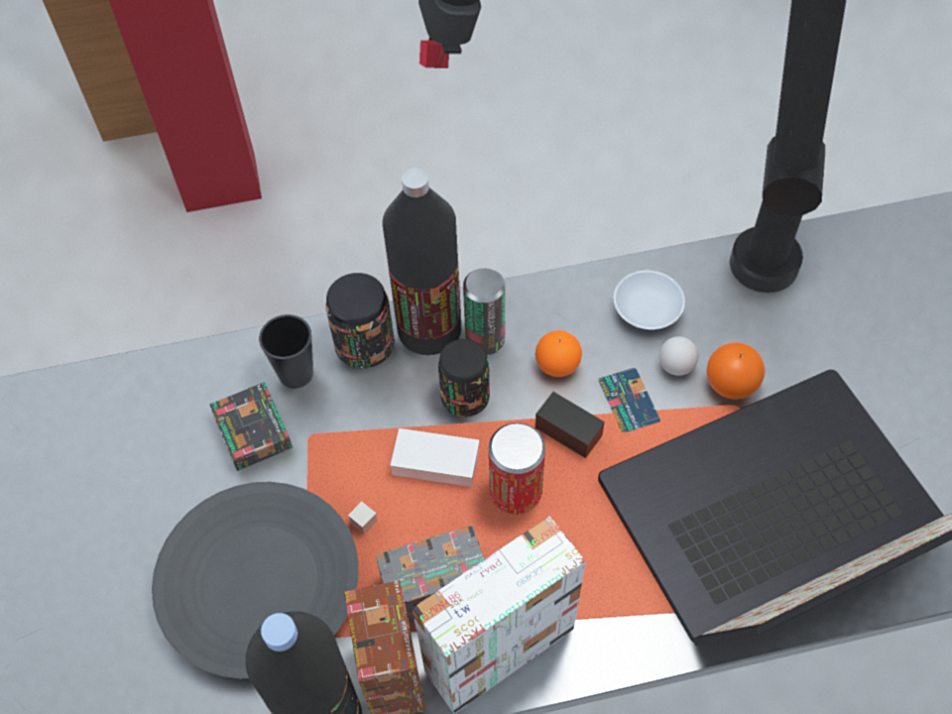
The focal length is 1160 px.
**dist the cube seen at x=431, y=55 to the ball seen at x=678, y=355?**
Approximately 1.6 ft.

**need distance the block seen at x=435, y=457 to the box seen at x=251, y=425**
Approximately 0.8 ft.

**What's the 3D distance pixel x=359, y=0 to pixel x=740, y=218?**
Approximately 4.0 ft.

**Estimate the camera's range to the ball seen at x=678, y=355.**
Approximately 4.9 ft.

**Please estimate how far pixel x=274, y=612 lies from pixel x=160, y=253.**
Approximately 5.1 ft.

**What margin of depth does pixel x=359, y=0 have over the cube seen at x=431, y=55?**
Approximately 5.8 ft.

